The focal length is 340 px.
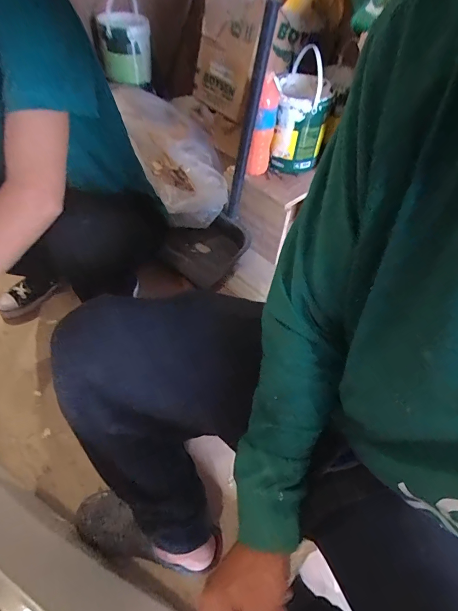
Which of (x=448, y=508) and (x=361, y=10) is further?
(x=361, y=10)

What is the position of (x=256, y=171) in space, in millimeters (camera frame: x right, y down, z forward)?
(82, -393, 1014)

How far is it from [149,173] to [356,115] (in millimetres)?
822

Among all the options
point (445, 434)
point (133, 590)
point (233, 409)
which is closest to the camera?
point (445, 434)

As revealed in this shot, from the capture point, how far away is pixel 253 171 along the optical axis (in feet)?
3.31

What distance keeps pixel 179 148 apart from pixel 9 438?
2.907 feet

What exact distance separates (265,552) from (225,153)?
1.11m

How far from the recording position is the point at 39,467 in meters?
0.69

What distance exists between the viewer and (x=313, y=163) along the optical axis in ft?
3.34

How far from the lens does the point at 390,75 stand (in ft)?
0.67

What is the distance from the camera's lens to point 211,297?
486mm

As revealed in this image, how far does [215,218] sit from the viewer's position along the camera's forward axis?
1070mm

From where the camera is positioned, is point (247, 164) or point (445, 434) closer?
point (445, 434)

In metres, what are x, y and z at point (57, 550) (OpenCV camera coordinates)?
(-0.273, 0.391, 0.549)

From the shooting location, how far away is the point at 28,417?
76.0 centimetres

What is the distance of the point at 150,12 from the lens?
4.428ft

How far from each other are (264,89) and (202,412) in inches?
30.84

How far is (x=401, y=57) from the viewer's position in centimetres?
19.5

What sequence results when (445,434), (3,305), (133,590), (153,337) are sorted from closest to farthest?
(445,434) < (153,337) < (133,590) < (3,305)

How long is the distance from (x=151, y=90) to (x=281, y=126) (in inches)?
23.89

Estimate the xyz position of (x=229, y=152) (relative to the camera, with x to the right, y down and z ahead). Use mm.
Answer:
(3, -517, 1165)

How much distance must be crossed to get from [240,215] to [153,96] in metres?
0.60

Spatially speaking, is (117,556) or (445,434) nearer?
(445,434)
